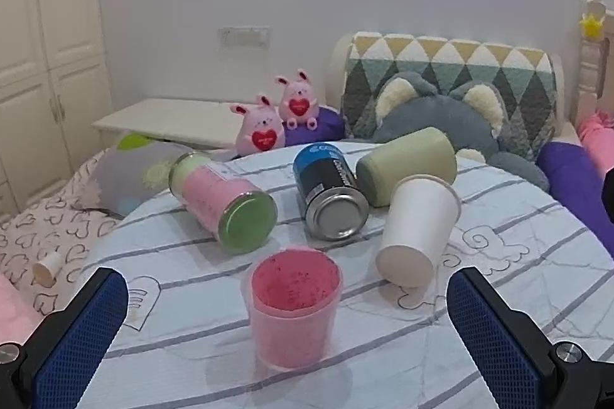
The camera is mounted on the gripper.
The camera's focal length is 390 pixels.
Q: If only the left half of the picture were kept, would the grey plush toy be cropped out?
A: yes
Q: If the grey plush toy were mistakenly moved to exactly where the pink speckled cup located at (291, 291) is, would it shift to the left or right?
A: left
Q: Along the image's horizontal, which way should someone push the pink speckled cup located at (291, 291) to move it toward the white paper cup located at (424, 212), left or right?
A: right
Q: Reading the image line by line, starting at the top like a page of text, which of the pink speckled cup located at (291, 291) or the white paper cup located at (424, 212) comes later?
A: the pink speckled cup
